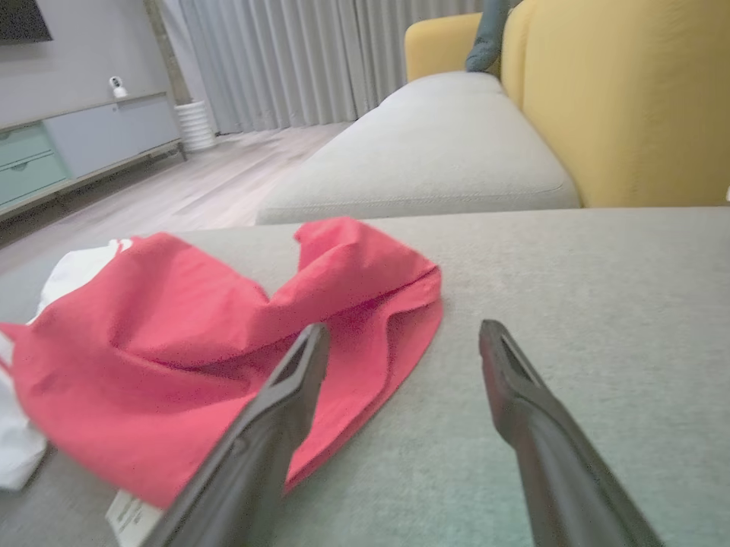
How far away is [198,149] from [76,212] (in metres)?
1.328

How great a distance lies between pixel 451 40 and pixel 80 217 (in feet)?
7.766

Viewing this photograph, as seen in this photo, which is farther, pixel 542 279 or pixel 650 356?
pixel 542 279

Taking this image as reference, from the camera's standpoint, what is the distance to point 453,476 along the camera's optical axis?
15.0 cm

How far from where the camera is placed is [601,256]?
0.889ft

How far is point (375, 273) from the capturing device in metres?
0.216

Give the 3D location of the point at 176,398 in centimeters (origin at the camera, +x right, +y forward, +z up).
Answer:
(-9.8, 19.8, -6.5)

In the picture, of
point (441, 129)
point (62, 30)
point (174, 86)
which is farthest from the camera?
point (174, 86)

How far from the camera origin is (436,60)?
8.177 ft

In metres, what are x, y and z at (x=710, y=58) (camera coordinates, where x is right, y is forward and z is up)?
(0.370, 0.374, 0.234)

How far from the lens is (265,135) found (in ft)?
11.996

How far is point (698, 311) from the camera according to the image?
0.664 feet

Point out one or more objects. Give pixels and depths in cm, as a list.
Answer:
- garment [216,327]: 20.4 cm

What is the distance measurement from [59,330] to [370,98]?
3.788 meters

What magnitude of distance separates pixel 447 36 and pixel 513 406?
2807 mm

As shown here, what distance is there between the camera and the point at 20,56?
2314 mm

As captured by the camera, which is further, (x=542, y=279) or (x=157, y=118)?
(x=157, y=118)

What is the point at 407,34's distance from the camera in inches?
100.87
